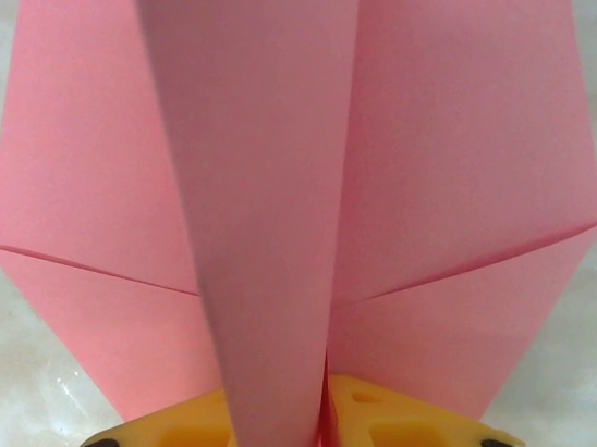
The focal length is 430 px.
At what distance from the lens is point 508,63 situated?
0.074 metres

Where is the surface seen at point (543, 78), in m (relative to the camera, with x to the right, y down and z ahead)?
(0.043, -0.025, 0.075)

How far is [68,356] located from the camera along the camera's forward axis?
0.091 metres

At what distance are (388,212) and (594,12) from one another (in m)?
0.049

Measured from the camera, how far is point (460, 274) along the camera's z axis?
81 millimetres

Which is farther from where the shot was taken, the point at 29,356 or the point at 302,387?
the point at 29,356

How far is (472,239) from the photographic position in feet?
0.260

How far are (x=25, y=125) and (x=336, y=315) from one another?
0.067 m

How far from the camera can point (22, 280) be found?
85mm

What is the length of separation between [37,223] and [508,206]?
8.9cm

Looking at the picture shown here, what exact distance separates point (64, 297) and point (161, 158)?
0.115ft

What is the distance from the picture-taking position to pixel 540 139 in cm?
7.7

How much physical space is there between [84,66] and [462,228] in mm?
74

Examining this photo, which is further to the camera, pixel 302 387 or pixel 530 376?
pixel 530 376

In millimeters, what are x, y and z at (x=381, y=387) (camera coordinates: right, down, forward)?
(16, 32, 81)

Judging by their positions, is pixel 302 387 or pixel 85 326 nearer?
pixel 302 387

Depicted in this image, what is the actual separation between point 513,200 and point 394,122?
0.087ft

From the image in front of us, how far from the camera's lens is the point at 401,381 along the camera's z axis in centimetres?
8.5

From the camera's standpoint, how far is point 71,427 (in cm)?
9.5

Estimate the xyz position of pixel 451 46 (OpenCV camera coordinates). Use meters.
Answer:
(0.026, -0.030, 0.073)

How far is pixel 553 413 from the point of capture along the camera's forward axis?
3.56 inches
